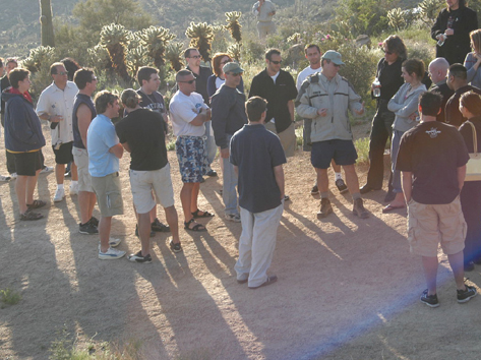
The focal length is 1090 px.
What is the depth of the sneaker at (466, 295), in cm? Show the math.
Edge pixels: (456, 293), (477, 293)
Actual span parallel to the image plane ~ 17.9 cm
Apparent span = 477 - 456 = 21 px
Distance = focal length * actual span / apparent span = 1090 * 17.9 / 21 = 929.1 cm
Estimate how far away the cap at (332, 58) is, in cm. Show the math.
Edge pixels: (321, 56), (344, 64)
Actual span parallel to the image plane ~ 25.3 cm
Apparent span = sqrt((344 - 321)**2 + (64 - 56)**2) = 24 px
Distance = focal length * actual span / apparent span = 1090 * 25.3 / 24 = 1149.0 cm
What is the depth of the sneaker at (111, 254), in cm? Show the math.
Edge pixels: (98, 253), (125, 253)
Actual span parallel to the image plane ~ 28.8 cm
Apparent span = 125 - 98 = 27 px
Distance = focal length * actual span / apparent span = 1090 * 28.8 / 27 = 1162.7 cm
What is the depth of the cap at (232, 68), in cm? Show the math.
Edge pixels: (222, 69), (243, 69)
Actual span parallel to the image plane ~ 23.5 cm
Apparent span = 243 - 222 = 21 px
Distance = focal length * actual span / apparent span = 1090 * 23.5 / 21 = 1219.8 cm
